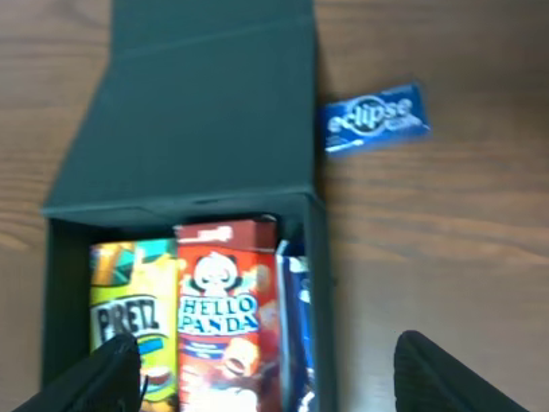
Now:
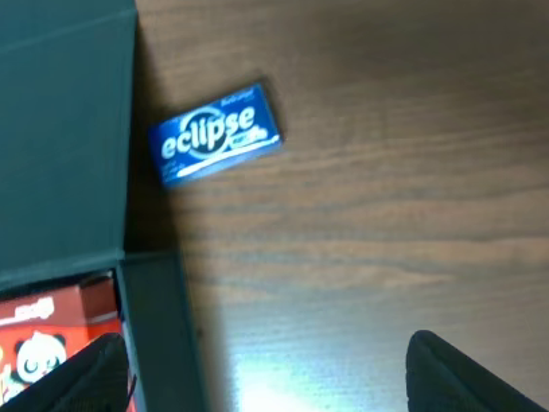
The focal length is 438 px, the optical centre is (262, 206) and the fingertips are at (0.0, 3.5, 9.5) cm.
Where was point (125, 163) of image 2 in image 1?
[311, 125]
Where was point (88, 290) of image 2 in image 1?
[260, 224]
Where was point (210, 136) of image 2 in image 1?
[371, 118]
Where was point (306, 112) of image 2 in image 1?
[450, 110]
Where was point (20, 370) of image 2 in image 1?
[197, 280]
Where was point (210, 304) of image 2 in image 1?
[348, 259]
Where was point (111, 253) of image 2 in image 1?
[299, 187]
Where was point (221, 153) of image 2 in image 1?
[379, 133]
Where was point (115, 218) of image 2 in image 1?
[303, 160]
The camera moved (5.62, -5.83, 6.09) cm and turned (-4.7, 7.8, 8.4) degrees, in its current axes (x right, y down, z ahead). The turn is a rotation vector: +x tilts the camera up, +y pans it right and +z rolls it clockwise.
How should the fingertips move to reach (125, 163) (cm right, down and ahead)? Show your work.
Same point in image 1: (311, 125)
Lens distortion: small
Without the rotation = (311, 125) rotated by (4.7, -7.8, -8.4) degrees = (237, 86)
Shift in x = 237 - 125 = 112 px
Pixels from centre = 237 - 262 = -25 px
Depth = (focal length * move right - pixels from centre * move ahead) / shift = (438 * 5.62 - (-25) * 6.09) / 112 = (2461.56 - (-152.25)) / 112 = 2613.81 / 112 = 23.3 cm
Right of the camera = (x - centre x) * depth / focal length = (125 - 262) * 23.3 / 438 = -7.3 cm
Down from the camera = (y - centre y) * depth / focal length = (163 - 206) * 23.3 / 438 = -2.3 cm
From the fingertips = (right, down, depth) - fingertips = (-7.3, -2.3, 23.3) - (0.0, 3.5, 9.5) = (-7.3, -5.8, 13.8) cm
Between the fingers? no
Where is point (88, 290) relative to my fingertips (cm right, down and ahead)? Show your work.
Same point in image 1: (260, 224)
Lens distortion: small
Without the rotation = (260, 224) rotated by (4.7, -7.8, -8.4) degrees = (200, 193)
Shift in x = 200 - 88 = 112 px
Pixels from centre = 200 - 262 = -62 px
Depth = (focal length * move right - pixels from centre * move ahead) / shift = (438 * 5.62 - (-62) * 6.09) / 112 = (2461.56 - (-377.58)) / 112 = 2839.14 / 112 = 25.3 cm
Right of the camera = (x - centre x) * depth / focal length = (88 - 262) * 25.3 / 438 = -10.1 cm
Down from the camera = (y - centre y) * depth / focal length = (290 - 206) * 25.3 / 438 = 4.9 cm
From the fingertips = (right, down, depth) - fingertips = (-10.1, 4.9, 25.3) - (0.0, 3.5, 9.5) = (-10.1, 1.4, 15.8) cm
Between the fingers? no
